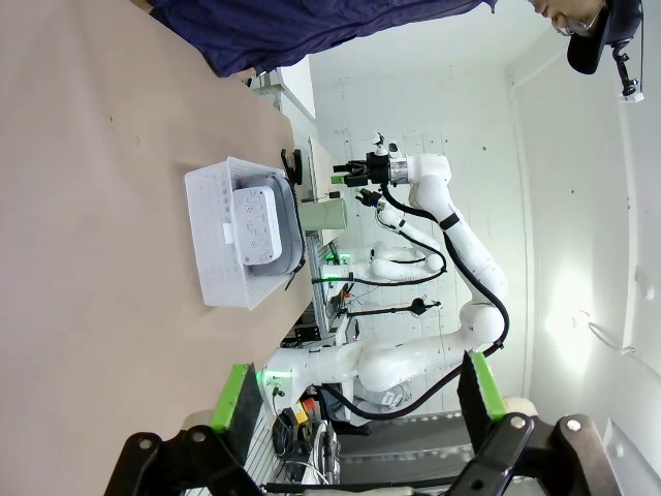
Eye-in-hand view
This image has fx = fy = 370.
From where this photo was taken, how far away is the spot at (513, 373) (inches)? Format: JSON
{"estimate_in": 156.0}
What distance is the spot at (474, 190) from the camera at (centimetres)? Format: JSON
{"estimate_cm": 380.8}
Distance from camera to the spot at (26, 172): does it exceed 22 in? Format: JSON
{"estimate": false}
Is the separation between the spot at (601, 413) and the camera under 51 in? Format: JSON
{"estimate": false}
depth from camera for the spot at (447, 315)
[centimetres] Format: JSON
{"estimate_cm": 403.9}
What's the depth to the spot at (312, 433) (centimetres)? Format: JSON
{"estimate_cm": 128.5}
